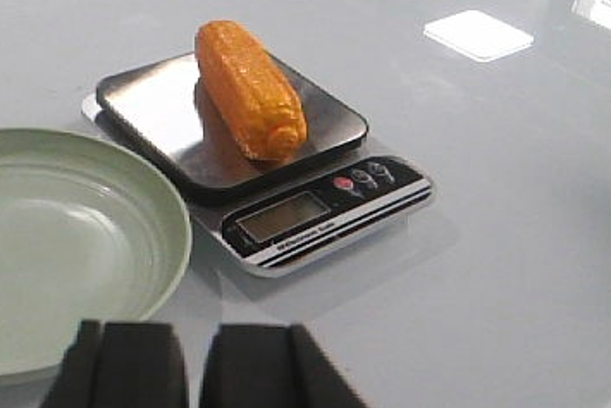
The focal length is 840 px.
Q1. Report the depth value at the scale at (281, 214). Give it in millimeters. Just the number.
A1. 478

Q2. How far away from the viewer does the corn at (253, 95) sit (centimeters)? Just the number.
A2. 48.1

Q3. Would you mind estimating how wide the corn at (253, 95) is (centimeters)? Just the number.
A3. 4.3

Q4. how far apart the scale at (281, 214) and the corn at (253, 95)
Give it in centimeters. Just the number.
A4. 6.9

